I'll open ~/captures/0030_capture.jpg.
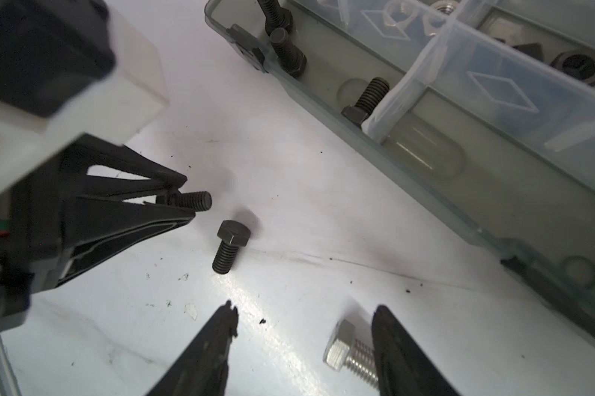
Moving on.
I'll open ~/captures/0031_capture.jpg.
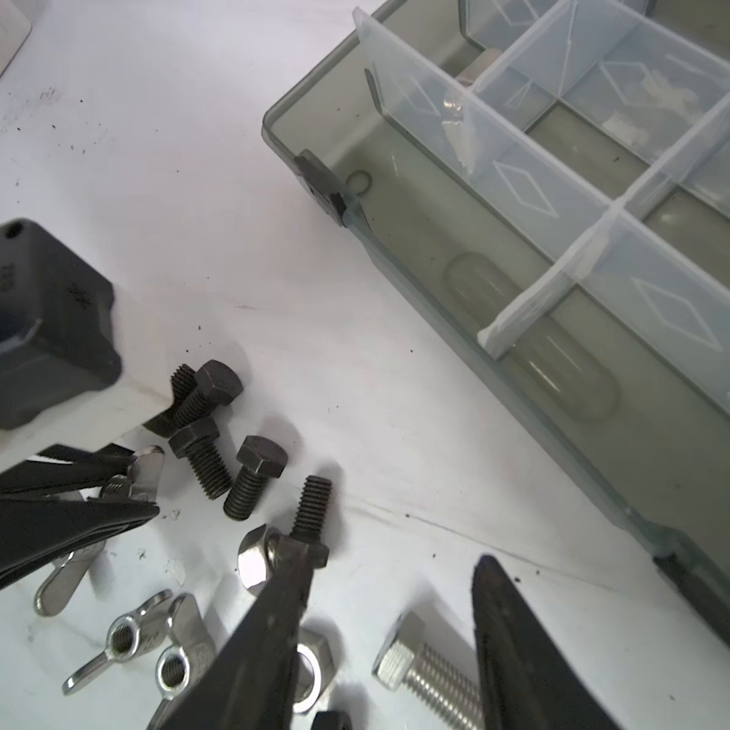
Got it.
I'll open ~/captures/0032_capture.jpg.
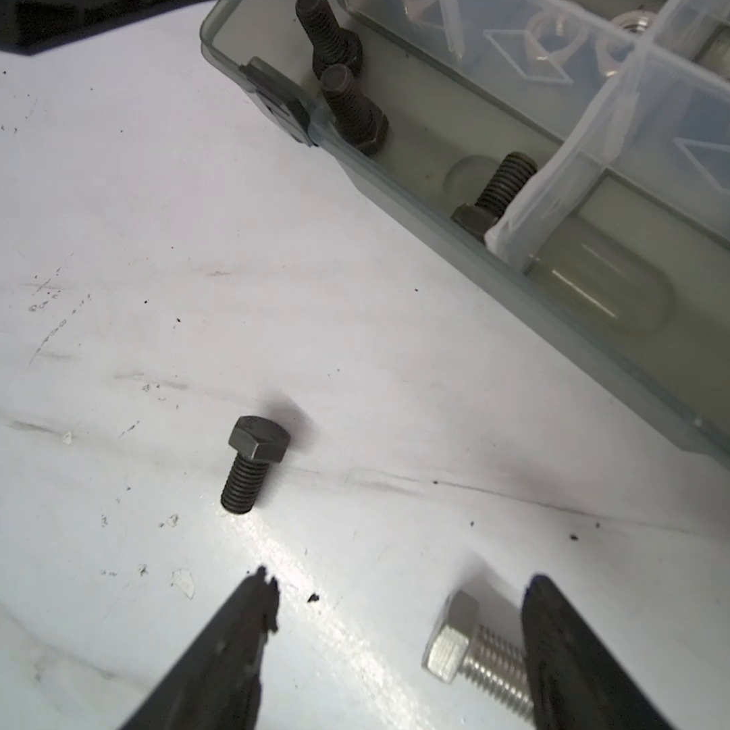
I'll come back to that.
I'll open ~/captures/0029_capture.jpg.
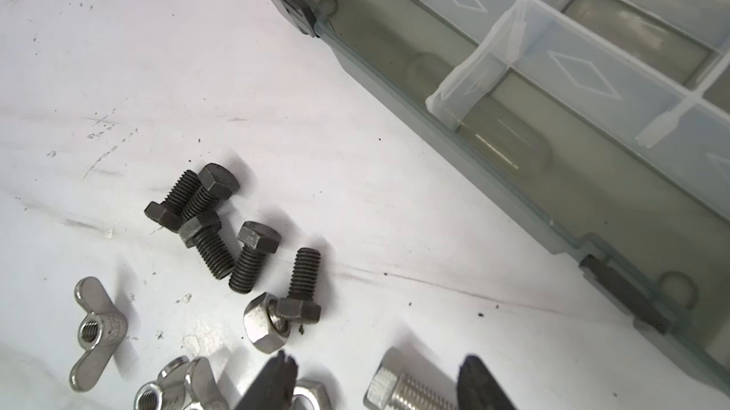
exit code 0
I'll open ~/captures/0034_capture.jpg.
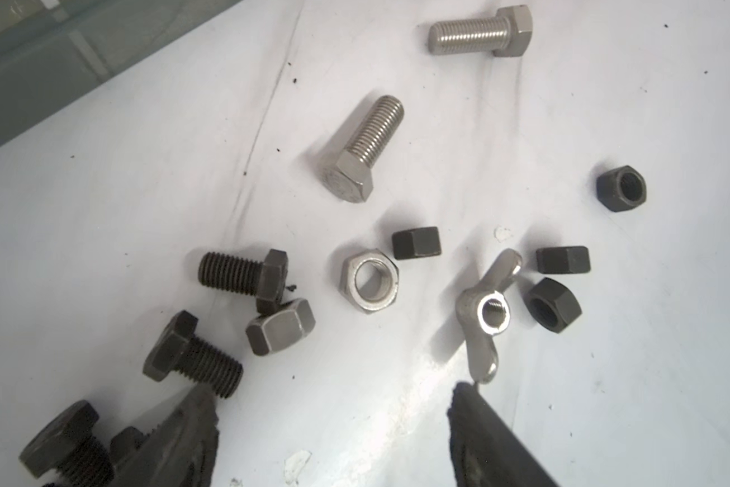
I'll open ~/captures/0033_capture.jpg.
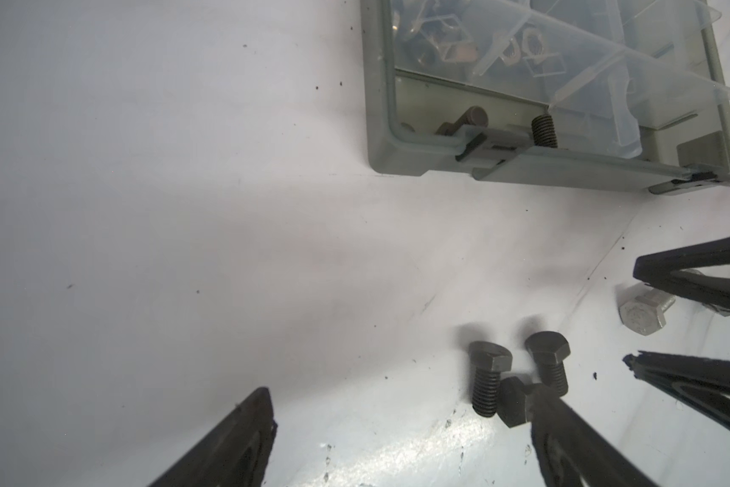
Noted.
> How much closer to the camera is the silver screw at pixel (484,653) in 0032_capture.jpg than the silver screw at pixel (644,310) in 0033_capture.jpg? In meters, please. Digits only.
0.068
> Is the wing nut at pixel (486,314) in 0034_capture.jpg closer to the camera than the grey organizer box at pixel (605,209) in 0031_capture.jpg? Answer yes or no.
No
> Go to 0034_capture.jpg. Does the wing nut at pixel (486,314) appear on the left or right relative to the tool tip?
right
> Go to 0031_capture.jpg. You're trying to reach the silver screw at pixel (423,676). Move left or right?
right
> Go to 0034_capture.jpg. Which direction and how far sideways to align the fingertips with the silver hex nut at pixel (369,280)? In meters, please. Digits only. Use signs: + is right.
0.018
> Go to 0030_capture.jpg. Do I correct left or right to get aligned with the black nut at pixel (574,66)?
right
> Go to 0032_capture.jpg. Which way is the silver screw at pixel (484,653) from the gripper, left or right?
right
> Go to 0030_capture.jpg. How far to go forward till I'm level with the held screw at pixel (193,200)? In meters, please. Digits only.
0.100
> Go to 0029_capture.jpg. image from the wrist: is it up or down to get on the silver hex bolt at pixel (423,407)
down
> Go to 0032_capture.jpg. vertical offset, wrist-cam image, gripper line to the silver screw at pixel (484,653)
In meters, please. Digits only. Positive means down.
0.054
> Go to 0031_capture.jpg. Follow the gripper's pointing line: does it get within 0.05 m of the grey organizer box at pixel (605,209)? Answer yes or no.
No
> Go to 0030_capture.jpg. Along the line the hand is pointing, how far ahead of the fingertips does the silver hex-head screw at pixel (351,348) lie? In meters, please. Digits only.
0.022
